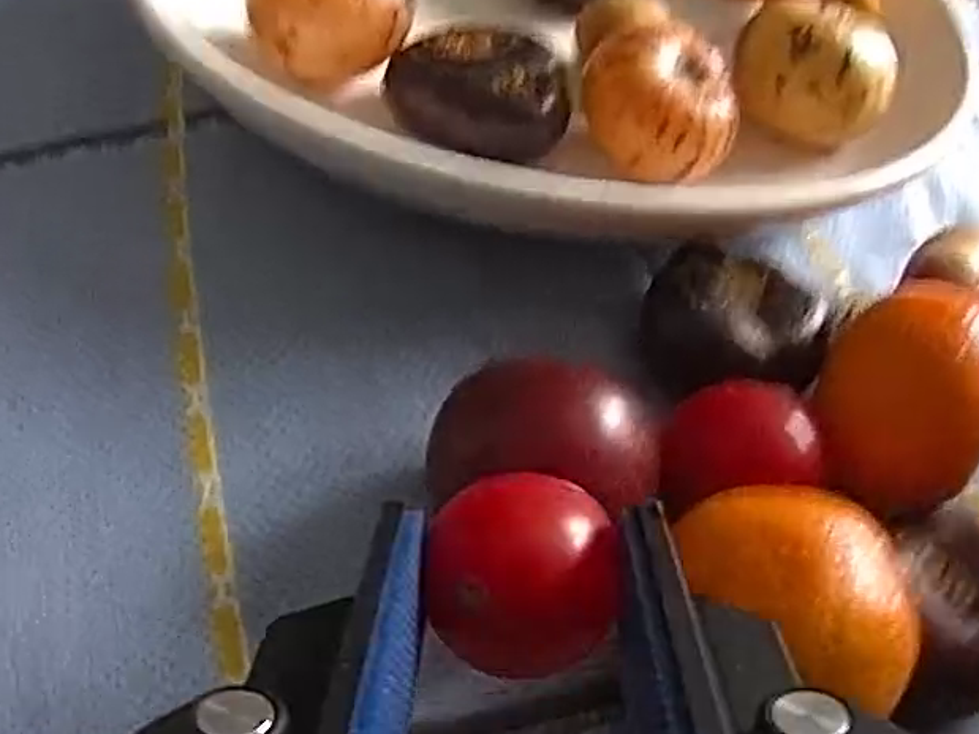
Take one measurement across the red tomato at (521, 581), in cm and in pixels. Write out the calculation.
Actual size ≈ 2.6 cm
Edge pixels: (521, 472), (521, 681)
Apparent size = 681 − 472 = 209 px
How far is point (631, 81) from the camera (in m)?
0.22
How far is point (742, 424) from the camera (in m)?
0.17
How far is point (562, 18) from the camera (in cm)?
29.5
